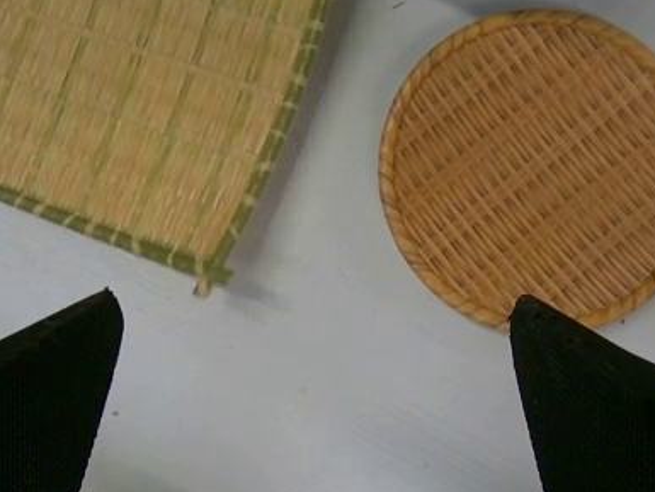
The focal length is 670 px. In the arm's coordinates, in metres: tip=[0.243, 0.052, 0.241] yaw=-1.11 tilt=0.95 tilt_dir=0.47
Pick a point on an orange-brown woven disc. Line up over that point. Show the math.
Orange-brown woven disc: pixel (541, 171)
Going straight down, the gripper lands at: (336, 286)
Gap right in the image ≈ 0.113 m
Gap up in the image ≈ 0.064 m
Image right, in the arm's axes = (cos(yaw), sin(yaw)) = (cos(-1.11), sin(-1.11)) = (0.445, -0.896)
Image up, in the arm's axes = (-sin(yaw), cos(yaw)) = (0.896, 0.445)
Move = gap right · image right + gap up · image up = 0.113 · (0.445, -0.896) + 0.064 · (0.896, 0.445) = (0.108, -0.073) m
New position = tip + move = (0.243, 0.052) + (0.108, -0.073) = (0.351, -0.021) m
Length of the move = √(0.108² + (-0.073)²) = 0.130 m
Lined up before the move (within 0.02 m)? 0.130 ≥ 0.02, so no
